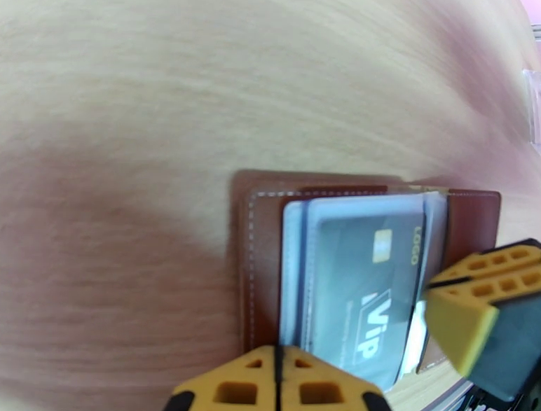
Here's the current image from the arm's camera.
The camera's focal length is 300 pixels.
Measured from the camera, is the surface at (367, 244) farther than the surface at (429, 99)? Format: JSON Answer: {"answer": false}
When you look at this picture and think about how far things are from the camera, which would you say is nearer, the surface at (132, 323) or the surface at (431, 80)? Format: JSON Answer: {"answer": "surface at (132, 323)"}
What is the depth value of the dark credit card located at (354, 287) in centimeters? Format: JSON Answer: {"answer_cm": 9.4}
Distance of the surface at (292, 127) from the lens in centimeters? Format: JSON Answer: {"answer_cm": 8.9}
